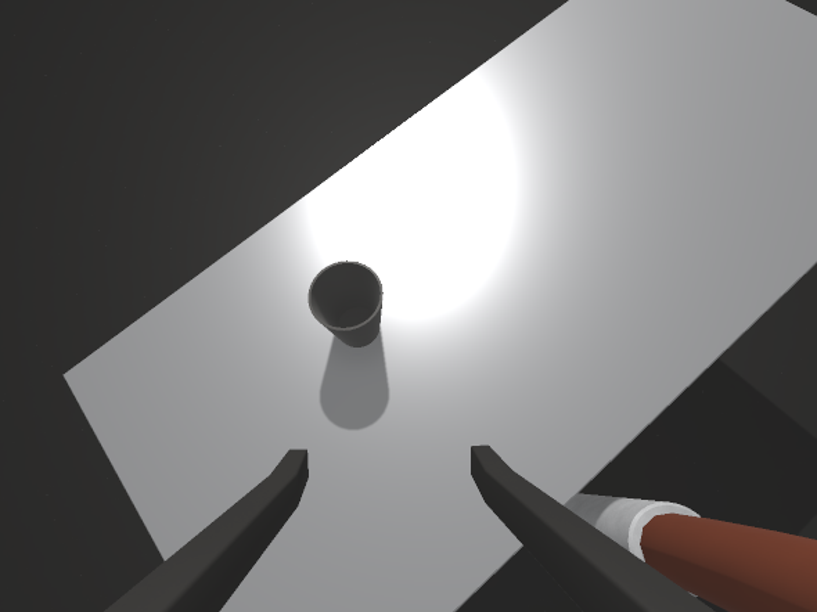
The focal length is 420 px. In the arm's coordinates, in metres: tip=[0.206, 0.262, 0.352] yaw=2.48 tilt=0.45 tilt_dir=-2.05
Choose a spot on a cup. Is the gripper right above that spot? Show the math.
Cup: at (348, 302)
Where the gripper would land: (410, 473)
Error right in the picture ≈ -0.072 m
Error up in the picture ≈ 0.216 m
Picture right, in the arm's axes = (cos(yaw), sin(yaw)) = (cos(2.48), sin(2.48)) = (-0.789, 0.614)
Picture up, in the arm's axes = (-sin(yaw), cos(yaw)) = (-0.614, -0.789)
Move = error right × picture right + error up × picture up = -0.072 × (-0.789, 0.614) + 0.216 × (-0.614, -0.789) = (-0.076, -0.215) m
Goal = tip + move = (0.206, 0.262) + (-0.076, -0.215) = (0.130, 0.047) m
Length of the move = √((-0.076)² + (-0.215)²) = 0.228 m
Lined up (within 0.02 m)? 0.228 ≥ 0.02, so no
